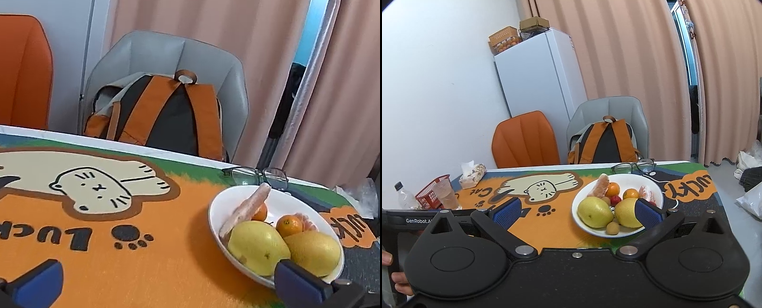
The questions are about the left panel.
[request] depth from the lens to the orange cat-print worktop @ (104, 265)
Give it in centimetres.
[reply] That's 34.2cm.
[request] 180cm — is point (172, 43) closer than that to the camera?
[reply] yes
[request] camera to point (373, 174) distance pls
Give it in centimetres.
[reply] It's 203.6cm away.
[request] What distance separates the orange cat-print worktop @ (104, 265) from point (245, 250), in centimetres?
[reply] Straight line: 16.4cm.
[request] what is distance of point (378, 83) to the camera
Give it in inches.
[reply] 66.1in or so.
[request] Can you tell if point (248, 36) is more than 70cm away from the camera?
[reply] yes
